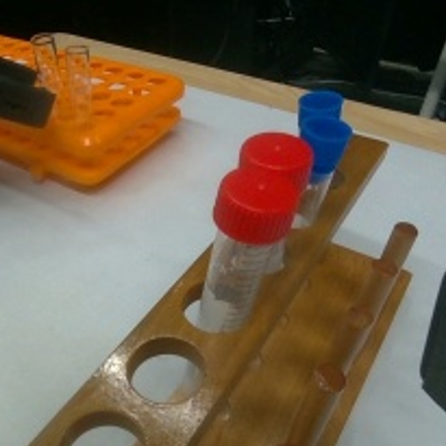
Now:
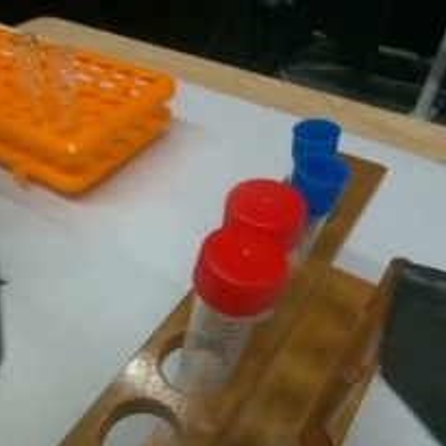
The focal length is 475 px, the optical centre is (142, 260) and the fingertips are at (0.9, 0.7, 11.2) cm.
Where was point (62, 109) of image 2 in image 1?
[77, 109]
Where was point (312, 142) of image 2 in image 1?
[316, 110]
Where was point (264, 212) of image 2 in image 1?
[275, 157]
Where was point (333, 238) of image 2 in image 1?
[339, 202]
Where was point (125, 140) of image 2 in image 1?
[136, 137]
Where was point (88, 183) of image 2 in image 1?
[102, 177]
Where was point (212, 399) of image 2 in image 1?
[230, 337]
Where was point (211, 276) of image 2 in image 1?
[230, 207]
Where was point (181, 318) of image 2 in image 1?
[200, 271]
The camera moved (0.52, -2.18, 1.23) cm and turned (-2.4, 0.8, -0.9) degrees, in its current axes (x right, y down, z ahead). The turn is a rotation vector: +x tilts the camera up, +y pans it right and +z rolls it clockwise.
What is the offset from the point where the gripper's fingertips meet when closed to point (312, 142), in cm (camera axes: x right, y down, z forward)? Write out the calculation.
Same point in image 1: (316, 110)
Lens distortion: small
With the camera's turn undone = (316, 110) rotated by (2.4, -0.8, 0.9) degrees = (313, 91)
Disparity in y = 91 - 142 = -51 px
Pixels from centre = 91 - 260 = -169 px
Depth = (focal length * move down - pixels from centre * move ahead) / disparity = (475 * (-2.18) - (-169) * 1.23) / (-51) = (-1035.5 - (-207.87)) / (-51) = -827.63 / (-51) = 16.2 cm
Right of the camera = (x - centre x) * depth / focal length = (312 - 142) * 16.2 / 475 = 5.8 cm
Down from the camera = (y - centre y) * depth / focal length = (142 - 260) * 16.2 / 475 = -4.0 cm
Offset = (right, down, depth) - fingertips = (5.8, -4.0, 16.2) - (0.9, 0.7, 11.2) = (4.9, -4.7, 5.0) cm
Between the fingers? no
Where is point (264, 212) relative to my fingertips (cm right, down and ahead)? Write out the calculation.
Same point in image 1: (275, 157)
Lens distortion: small
With the camera's turn undone = (275, 157) rotated by (2.4, -0.8, 0.9) degrees = (271, 138)
Disparity in y = 138 - 212 = -74 px
Pixels from centre = 138 - 260 = -122 px
Depth = (focal length * move down - pixels from centre * move ahead) / disparity = (475 * (-2.18) - (-122) * 1.23) / (-74) = (-1035.5 - (-150.06)) / (-74) = -885.44 / (-74) = 12.0 cm
Right of the camera = (x - centre x) * depth / focal length = (264 - 142) * 12.0 / 475 = 3.1 cm
Down from the camera = (y - centre y) * depth / focal length = (212 - 260) * 12.0 / 475 = -1.2 cm
Offset = (right, down, depth) - fingertips = (3.1, -1.2, 12.0) - (0.9, 0.7, 11.2) = (2.2, -1.9, 0.8) cm
Between the fingers? maybe
